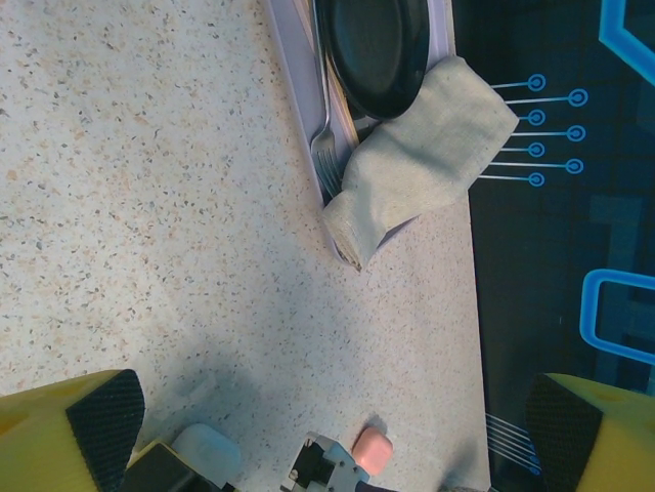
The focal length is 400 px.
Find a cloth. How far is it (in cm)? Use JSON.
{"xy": [420, 161], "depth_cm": 35.8}
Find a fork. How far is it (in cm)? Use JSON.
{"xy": [323, 154], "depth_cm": 31.8}
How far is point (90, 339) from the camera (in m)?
0.229
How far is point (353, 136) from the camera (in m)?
0.337
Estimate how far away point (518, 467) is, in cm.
79.1
